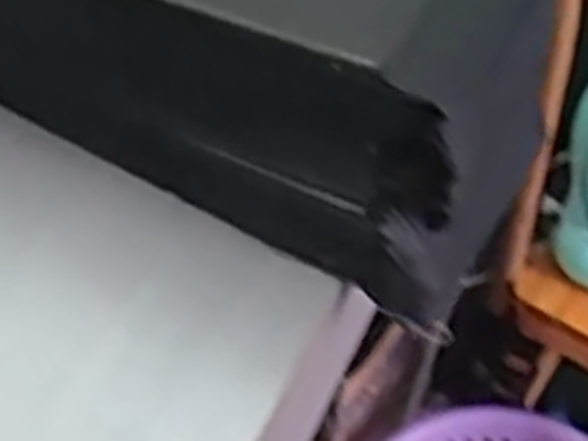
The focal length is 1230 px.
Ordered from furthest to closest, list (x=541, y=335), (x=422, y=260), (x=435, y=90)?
1. (x=541, y=335)
2. (x=422, y=260)
3. (x=435, y=90)

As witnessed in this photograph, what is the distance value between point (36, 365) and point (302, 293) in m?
0.130

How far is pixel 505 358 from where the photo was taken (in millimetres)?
1031

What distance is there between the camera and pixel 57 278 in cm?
57.4

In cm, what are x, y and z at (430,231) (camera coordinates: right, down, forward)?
(6.1, 0.5, 55.6)

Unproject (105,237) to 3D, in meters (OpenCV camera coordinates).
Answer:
(-0.091, 0.008, 0.589)

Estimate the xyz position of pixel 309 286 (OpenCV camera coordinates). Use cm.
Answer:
(0.7, 3.2, 59.1)

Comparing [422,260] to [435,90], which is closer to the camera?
[435,90]

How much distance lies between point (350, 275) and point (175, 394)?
0.101 meters

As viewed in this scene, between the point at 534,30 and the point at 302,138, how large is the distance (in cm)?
14.0

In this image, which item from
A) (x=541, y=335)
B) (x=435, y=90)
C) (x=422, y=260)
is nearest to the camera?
(x=435, y=90)

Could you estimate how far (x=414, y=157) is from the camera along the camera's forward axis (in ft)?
1.718

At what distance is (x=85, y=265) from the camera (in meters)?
0.579

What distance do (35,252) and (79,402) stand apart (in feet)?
0.269

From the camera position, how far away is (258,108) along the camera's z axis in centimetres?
53.9

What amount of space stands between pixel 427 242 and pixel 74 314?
6.49 inches

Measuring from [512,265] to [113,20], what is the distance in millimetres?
516

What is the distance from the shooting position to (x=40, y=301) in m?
0.566

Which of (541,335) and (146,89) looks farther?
(541,335)

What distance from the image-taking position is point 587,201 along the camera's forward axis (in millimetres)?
945

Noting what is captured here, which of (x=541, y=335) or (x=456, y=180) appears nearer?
(x=456, y=180)

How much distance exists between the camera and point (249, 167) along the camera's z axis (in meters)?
0.565

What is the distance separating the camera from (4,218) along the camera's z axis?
0.587m
